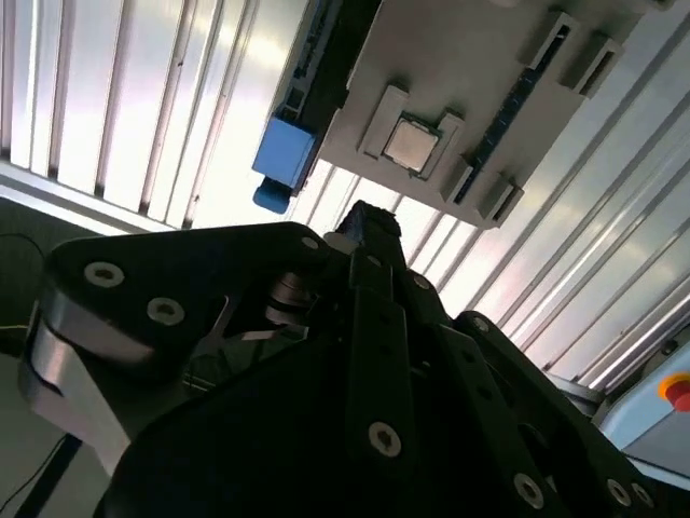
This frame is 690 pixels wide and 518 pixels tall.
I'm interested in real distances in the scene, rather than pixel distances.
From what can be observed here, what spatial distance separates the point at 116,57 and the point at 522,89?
29.8 cm

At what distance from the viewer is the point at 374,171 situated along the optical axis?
34.6cm

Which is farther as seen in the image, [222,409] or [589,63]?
[589,63]

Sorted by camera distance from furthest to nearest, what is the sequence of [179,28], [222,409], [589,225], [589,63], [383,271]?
1. [589,225]
2. [179,28]
3. [589,63]
4. [383,271]
5. [222,409]

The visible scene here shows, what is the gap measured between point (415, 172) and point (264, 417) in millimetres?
289

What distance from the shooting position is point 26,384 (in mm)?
85

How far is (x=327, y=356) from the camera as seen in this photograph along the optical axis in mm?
89

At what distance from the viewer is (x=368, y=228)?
155 millimetres

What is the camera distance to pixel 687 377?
401mm

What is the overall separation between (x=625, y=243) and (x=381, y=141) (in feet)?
0.796

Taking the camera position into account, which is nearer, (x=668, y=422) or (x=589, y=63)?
(x=589, y=63)

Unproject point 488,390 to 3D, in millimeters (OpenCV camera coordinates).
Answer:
(31, 28, 90)

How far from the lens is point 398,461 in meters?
0.065

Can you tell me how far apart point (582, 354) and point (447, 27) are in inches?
13.98

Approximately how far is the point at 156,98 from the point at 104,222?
131 millimetres

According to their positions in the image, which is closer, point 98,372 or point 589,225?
point 98,372

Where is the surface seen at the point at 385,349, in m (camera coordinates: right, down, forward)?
(0.009, 0.019, 0.088)

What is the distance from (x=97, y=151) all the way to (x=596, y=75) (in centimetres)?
38.6

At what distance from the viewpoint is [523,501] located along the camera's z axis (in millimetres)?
65

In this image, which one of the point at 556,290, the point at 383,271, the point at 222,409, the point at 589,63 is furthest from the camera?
the point at 556,290

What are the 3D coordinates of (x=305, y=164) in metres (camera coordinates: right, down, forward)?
(-0.017, -0.040, 0.188)

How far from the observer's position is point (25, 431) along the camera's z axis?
129.9 centimetres

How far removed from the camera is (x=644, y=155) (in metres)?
0.339
